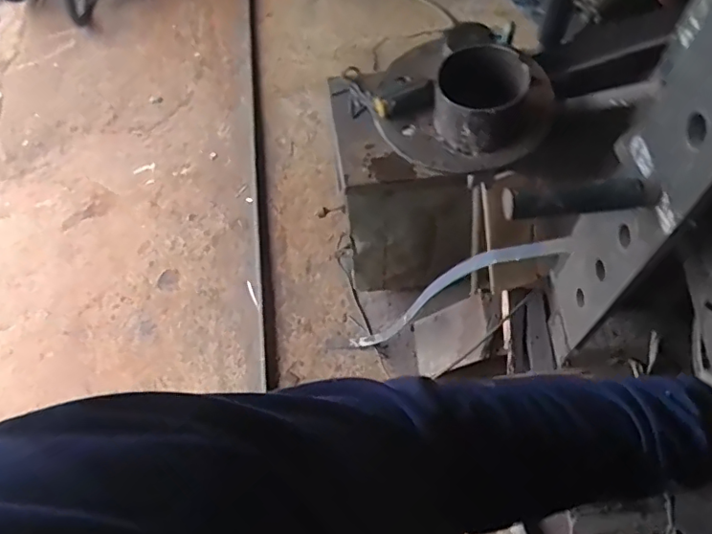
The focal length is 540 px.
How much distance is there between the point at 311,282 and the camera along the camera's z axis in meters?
1.578

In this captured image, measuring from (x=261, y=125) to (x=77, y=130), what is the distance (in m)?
0.795

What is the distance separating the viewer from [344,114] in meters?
1.179

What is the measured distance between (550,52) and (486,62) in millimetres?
208

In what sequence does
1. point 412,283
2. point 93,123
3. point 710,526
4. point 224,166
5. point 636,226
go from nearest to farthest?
point 636,226
point 710,526
point 412,283
point 224,166
point 93,123

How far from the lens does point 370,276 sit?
1.433 m

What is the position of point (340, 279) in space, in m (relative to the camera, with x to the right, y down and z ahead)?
(-0.047, 0.039, 1.641)

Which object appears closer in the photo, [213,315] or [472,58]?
[472,58]

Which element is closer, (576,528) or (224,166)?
(576,528)

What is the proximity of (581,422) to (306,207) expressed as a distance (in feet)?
4.781

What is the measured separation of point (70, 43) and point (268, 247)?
152.7cm

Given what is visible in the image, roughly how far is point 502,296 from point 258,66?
1310 millimetres

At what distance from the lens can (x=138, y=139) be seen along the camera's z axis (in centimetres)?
218.5

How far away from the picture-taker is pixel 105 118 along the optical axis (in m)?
2.151

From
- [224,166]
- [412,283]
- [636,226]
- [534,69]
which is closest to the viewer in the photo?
[636,226]

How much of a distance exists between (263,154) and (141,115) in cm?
62.5

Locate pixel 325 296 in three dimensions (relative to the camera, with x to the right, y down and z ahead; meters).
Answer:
(-0.086, 0.084, 1.563)

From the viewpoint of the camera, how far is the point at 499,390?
14.77 inches

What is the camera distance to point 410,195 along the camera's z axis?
1.160 meters

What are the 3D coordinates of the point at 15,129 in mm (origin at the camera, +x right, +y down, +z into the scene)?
(-1480, -598, 2412)

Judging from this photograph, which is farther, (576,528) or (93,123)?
(93,123)

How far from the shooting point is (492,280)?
48.53 inches

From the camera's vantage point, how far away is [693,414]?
351 mm
